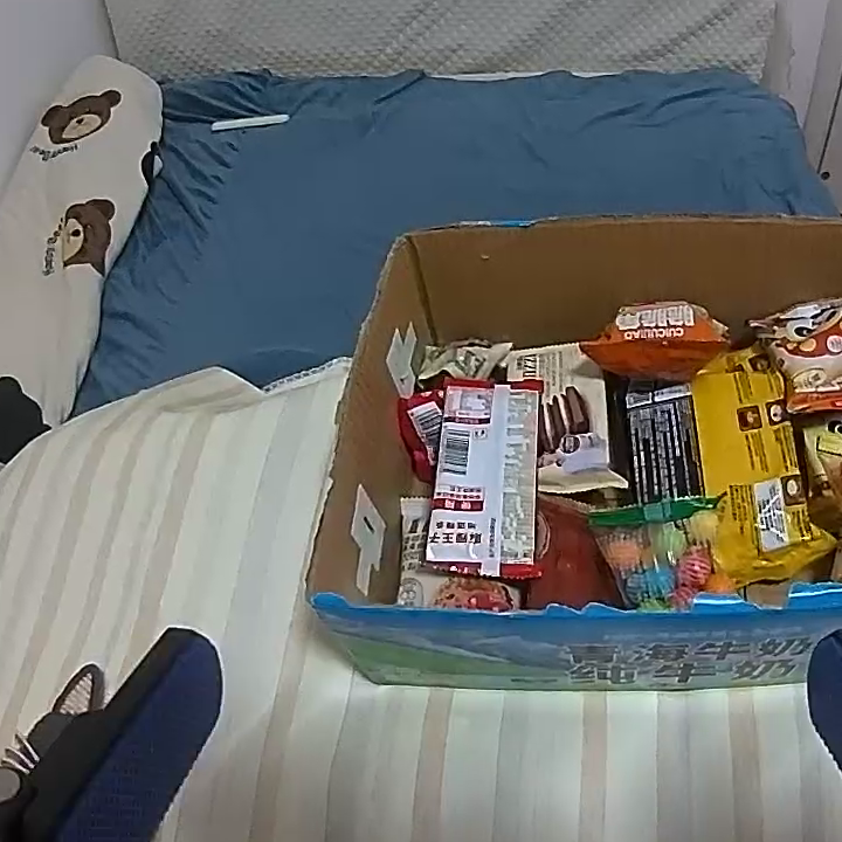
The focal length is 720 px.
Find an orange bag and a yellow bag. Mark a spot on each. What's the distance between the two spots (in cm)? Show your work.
Orange bag: pixel (653, 333), depth ≈ 39.2 cm
Yellow bag: pixel (758, 466), depth ≈ 35.5 cm
Offset in the image plane ≈ 8.6 cm
Depth offset = 39.2 - 35.5 = 3.7 cm
Total distance = √(offset in the image plane² + depth offset²) = √(8.6² + 3.7²) = 9.4 cm
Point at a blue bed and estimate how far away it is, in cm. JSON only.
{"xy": [483, 167], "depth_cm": 120.0}
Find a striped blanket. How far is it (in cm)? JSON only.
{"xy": [600, 811], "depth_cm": 29.6}
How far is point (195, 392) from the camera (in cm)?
48.8
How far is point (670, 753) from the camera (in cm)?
30.9
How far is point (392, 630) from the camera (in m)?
0.279
